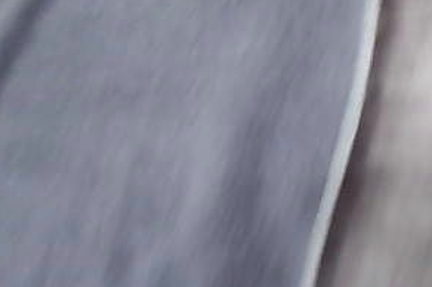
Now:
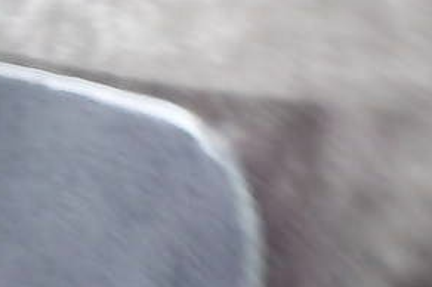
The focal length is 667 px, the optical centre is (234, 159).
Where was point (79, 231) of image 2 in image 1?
[174, 38]
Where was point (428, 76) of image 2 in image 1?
out of view
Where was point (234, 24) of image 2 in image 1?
out of view
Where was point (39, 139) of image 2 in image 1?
out of view
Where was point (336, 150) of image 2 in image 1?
out of view
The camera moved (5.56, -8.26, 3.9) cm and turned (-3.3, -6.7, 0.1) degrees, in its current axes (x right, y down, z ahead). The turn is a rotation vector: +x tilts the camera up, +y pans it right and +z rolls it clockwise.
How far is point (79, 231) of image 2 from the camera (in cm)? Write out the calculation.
Same point in image 1: (174, 38)
Lens distortion: small
Without the rotation = (174, 38) rotated by (3.3, 6.7, -0.1) degrees = (252, -2)
Parallax in y = -2 − 231 = -233 px
Pixels from centre = -2 − 159 = -161 px
Depth = (focal length × move down − pixels from centre × move ahead) / parallax = (667 × (-8.26) − (-161) × 3.9) / (-233) = (-5509.42 − (-627.9)) / (-233) = -4881.52 / (-233) = 21.0 cm
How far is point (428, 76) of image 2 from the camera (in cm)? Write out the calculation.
Same point in image 1: out of view, so can't triangulate
Depth ≈ 12.9 cm
